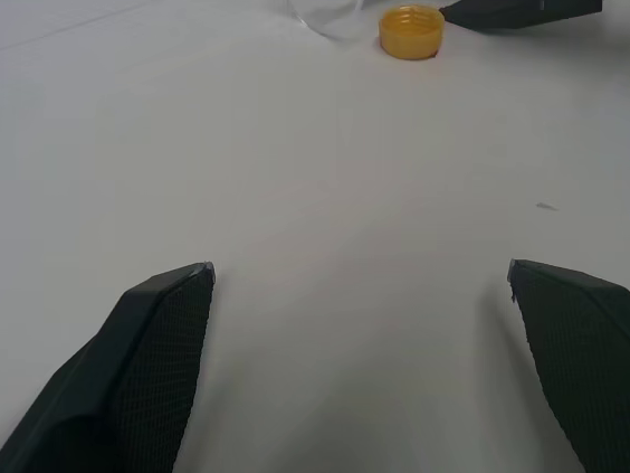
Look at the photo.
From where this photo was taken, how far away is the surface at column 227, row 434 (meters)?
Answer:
It's 0.093 meters away.
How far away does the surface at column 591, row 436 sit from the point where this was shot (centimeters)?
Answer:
Estimated at 7.0 centimeters.
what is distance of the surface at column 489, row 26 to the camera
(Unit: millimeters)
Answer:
222 millimeters or so.
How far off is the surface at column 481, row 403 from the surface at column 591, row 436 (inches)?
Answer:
About 1.2 inches.
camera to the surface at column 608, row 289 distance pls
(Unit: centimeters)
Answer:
Depth: 7.3 centimeters.
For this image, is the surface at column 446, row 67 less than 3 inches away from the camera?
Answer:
No.
